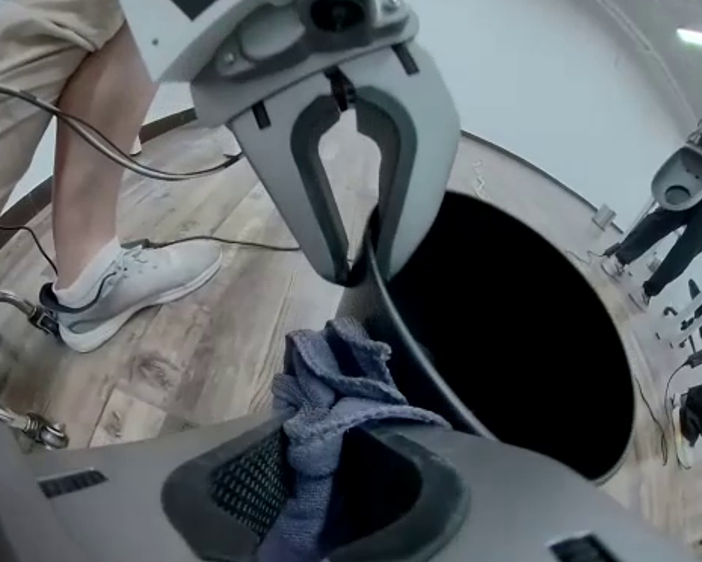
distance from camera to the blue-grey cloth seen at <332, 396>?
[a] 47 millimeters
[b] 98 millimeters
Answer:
[b] 98 millimeters
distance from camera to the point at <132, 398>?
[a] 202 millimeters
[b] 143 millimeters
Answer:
[a] 202 millimeters
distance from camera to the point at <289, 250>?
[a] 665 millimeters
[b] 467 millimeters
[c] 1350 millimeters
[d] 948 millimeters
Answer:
[b] 467 millimeters
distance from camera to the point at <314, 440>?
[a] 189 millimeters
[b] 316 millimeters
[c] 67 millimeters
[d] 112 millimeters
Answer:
[c] 67 millimeters
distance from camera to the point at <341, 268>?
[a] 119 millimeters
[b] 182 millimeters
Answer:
[a] 119 millimeters
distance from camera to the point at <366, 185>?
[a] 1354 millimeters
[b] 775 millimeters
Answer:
[b] 775 millimeters
